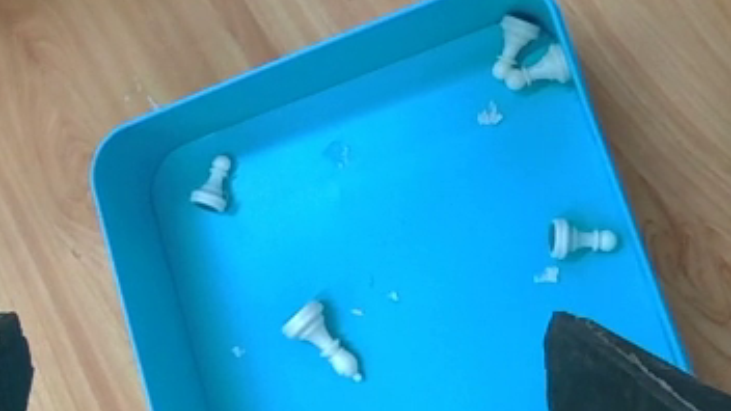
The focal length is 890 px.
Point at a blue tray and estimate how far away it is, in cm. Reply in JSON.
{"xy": [395, 206], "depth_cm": 36.5}
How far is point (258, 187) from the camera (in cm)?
38.3
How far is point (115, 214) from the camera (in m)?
0.353
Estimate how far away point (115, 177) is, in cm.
35.9
